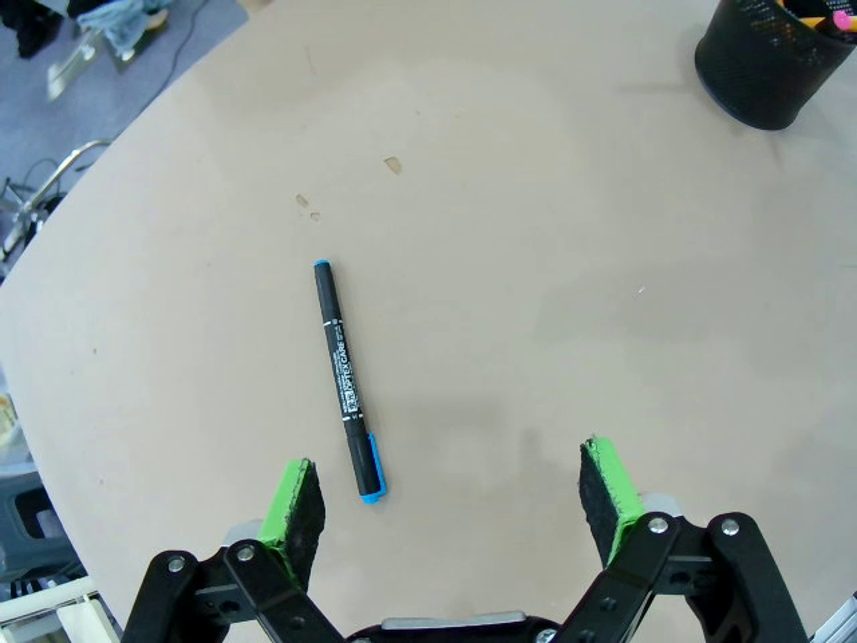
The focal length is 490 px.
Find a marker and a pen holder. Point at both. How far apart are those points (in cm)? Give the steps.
Marker: pixel (347, 383), depth: about 24.8 cm
Pen holder: pixel (775, 62), depth: about 17.2 cm
Offset in the image plane: about 27.1 cm
Depth offset = 24.8 - 17.2 = 7.6 cm
Total distance = sqrt(offset in the image plane^2 + depth offset^2) = sqrt(27.1^2 + 7.6^2) = 28.1 cm
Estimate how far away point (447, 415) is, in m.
0.247
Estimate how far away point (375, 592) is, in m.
0.244
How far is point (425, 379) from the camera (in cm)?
25.1
